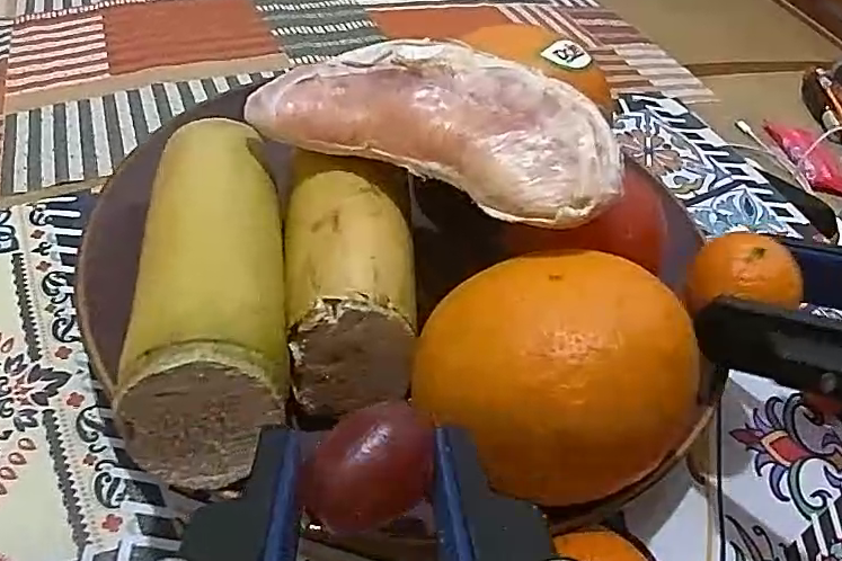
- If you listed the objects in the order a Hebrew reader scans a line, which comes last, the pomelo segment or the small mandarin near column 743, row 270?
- The pomelo segment
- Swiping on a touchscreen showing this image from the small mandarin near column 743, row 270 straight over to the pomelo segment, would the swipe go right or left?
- Left
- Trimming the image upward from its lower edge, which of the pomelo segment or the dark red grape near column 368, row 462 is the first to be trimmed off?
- The dark red grape
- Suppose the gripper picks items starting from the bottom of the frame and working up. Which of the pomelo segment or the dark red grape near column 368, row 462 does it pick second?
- The pomelo segment
